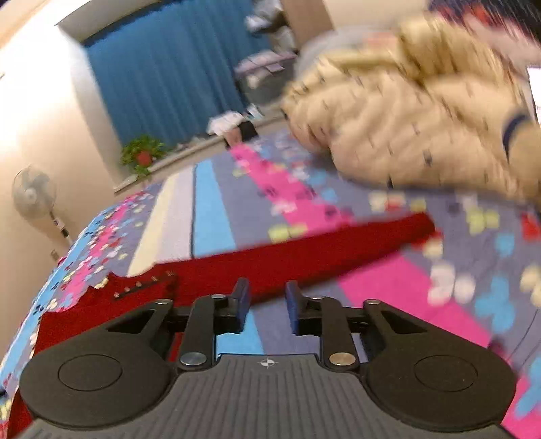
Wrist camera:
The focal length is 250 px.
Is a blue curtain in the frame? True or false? true
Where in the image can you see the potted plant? (142, 155)
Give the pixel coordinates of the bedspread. (216, 209)
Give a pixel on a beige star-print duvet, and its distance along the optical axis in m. (416, 115), 0.41 metres
